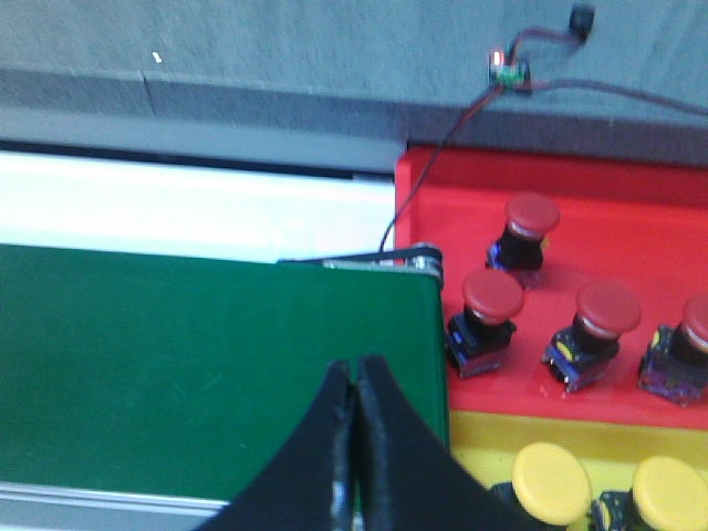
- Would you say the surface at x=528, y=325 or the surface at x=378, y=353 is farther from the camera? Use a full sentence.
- In this photo, of the surface at x=528, y=325 and the surface at x=378, y=353, the more distant one is the surface at x=528, y=325.
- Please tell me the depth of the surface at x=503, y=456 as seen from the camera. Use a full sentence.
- Along the camera's viewing axis, the surface at x=503, y=456 is 356 mm out.
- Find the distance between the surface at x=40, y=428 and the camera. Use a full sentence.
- Measured from the camera, the surface at x=40, y=428 is 284 mm away.
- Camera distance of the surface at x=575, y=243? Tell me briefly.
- The surface at x=575, y=243 is at a depth of 490 mm.
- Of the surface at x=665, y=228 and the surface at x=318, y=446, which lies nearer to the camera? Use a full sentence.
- Comparing the surface at x=665, y=228 with the surface at x=318, y=446, the nearer to the camera is the surface at x=318, y=446.
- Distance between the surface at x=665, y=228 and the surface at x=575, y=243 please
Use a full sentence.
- A straight line from the surface at x=665, y=228 to the surface at x=575, y=243 would be 92 mm long.
